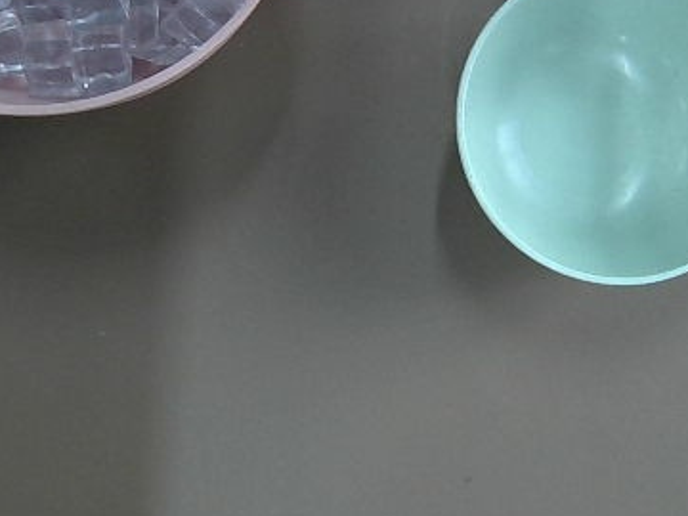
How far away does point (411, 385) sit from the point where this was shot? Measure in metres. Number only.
0.407

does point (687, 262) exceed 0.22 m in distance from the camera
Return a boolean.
true

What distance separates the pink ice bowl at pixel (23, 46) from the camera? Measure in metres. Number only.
0.346

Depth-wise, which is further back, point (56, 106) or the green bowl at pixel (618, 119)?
green bowl at pixel (618, 119)

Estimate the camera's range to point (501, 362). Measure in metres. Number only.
0.409

